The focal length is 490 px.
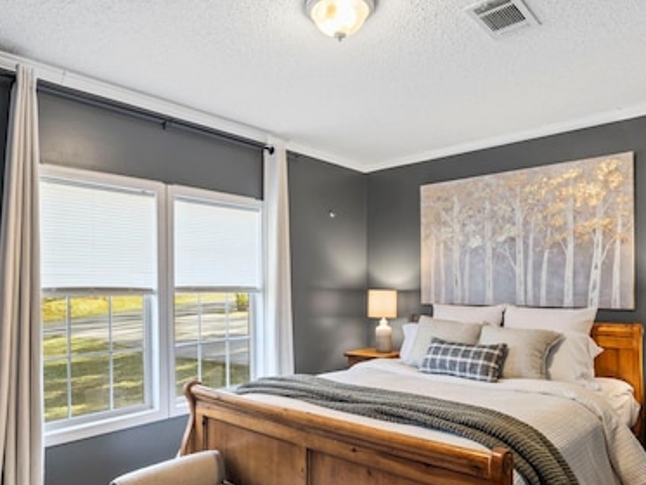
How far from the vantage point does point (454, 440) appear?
1781mm

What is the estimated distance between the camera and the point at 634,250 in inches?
132

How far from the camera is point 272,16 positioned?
2.30 metres

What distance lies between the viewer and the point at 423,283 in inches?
171

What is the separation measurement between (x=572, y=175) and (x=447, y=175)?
1016 millimetres

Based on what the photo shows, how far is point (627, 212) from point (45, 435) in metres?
3.89

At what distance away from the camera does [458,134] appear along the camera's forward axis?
4002mm

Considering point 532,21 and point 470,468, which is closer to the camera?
point 470,468

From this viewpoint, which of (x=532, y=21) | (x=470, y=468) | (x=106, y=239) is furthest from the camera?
(x=106, y=239)

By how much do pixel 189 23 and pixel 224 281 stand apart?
1807 mm

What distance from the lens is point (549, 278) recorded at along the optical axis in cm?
364

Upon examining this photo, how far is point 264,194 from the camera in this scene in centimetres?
390

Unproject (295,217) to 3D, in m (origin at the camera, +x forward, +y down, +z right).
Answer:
(4.18, -0.20, -0.24)

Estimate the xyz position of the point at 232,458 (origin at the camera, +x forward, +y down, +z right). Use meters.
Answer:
(2.33, 1.08, -0.45)

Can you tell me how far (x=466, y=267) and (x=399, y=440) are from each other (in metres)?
2.61

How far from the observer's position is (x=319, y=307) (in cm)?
435

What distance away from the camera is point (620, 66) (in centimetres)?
286

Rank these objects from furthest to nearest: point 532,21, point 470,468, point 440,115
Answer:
point 440,115 > point 532,21 > point 470,468

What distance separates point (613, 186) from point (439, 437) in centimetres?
251

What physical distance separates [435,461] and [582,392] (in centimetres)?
145

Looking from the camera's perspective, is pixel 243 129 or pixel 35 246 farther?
pixel 243 129

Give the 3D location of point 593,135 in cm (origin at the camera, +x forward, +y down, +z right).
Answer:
(363, -74, 192)

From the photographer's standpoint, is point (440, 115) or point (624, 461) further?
point (440, 115)
